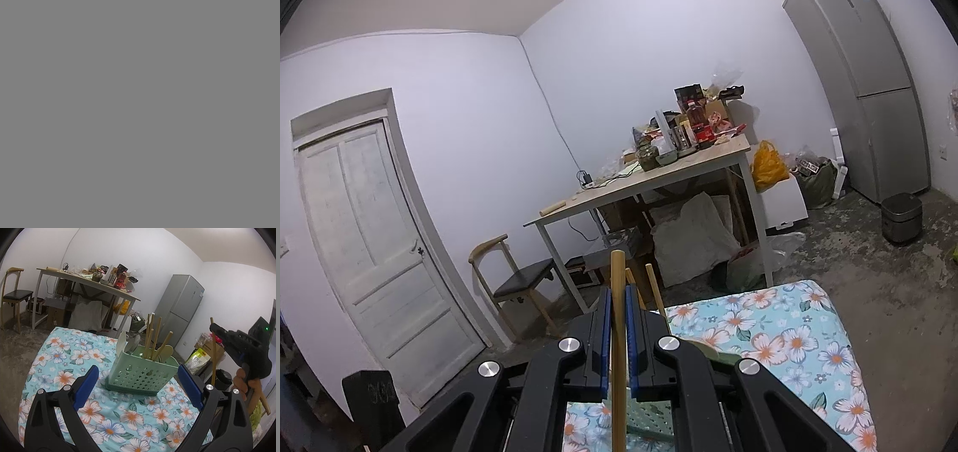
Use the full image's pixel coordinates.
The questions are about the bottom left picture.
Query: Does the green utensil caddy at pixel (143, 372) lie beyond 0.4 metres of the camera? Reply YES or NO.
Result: NO
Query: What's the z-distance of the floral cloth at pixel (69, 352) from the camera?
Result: approximately 0.30 metres
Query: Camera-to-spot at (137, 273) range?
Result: approximately 1.77 metres
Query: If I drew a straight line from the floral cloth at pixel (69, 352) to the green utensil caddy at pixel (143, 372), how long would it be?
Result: approximately 0.25 metres
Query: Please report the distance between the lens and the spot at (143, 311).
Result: approximately 2.43 metres
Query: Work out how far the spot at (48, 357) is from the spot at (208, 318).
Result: approximately 2.41 metres
